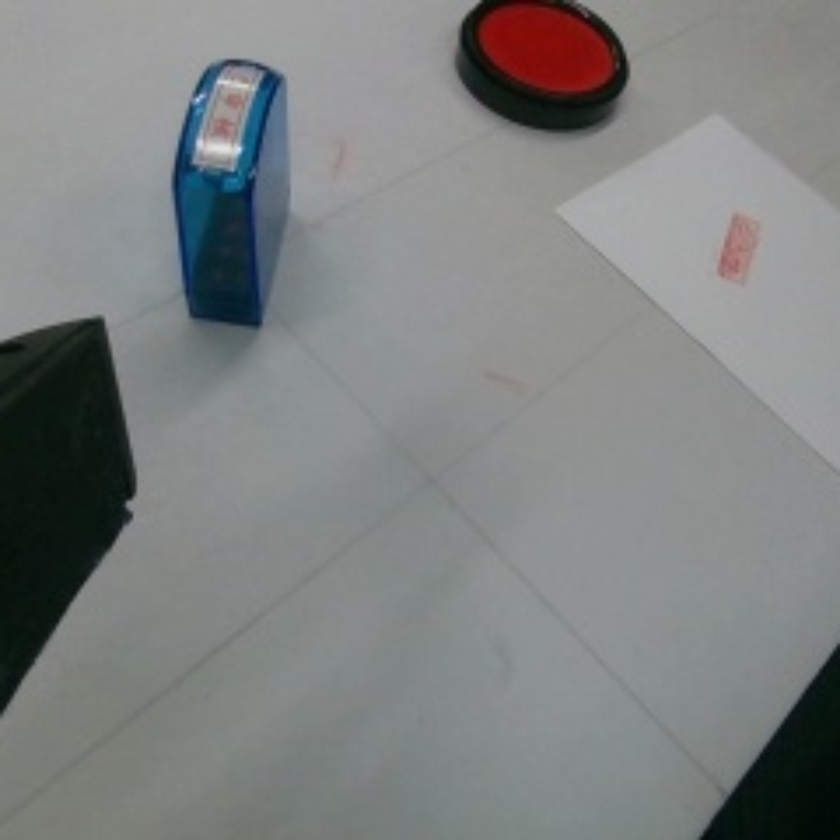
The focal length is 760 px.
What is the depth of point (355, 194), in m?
0.252
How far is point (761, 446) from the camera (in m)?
0.232
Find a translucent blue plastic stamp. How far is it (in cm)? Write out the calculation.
Pixel: (232, 180)
Edges: (232, 61), (232, 320)
Apparent span = 320 - 61 = 259 px
Actual span ≈ 6.7 cm
Distance from the camera = focal length * actual span / apparent span = 760 * 6.7 / 259 = 19.7 cm
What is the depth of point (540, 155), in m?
0.280
